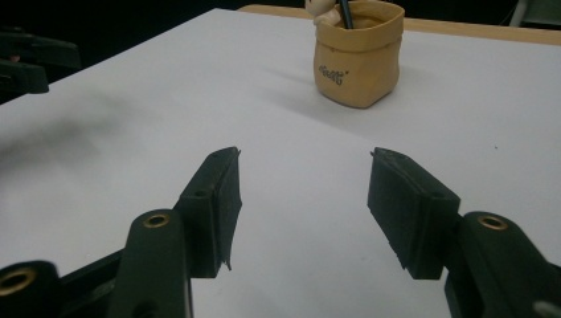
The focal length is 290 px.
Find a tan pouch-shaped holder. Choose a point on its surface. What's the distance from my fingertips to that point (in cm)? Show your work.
Where the fingertips would meet: pixel (302, 181), depth ≈ 11.2 cm
Tan pouch-shaped holder: pixel (357, 52), depth ≈ 24.1 cm
Ahead = object depth − fingertip depth = 24.1 − 11.2 = 12.9 cm
Right of the fingertips ≈ 5.7 cm
Down from the fingertips ≈ -9.9 cm
Straight-line distance = √(ahead² + right² + down²) = √(12.9² + 5.7² + (-9.9)²) = 17.2 cm
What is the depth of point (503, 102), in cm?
25.1
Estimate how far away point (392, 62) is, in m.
0.26
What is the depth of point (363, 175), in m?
0.22
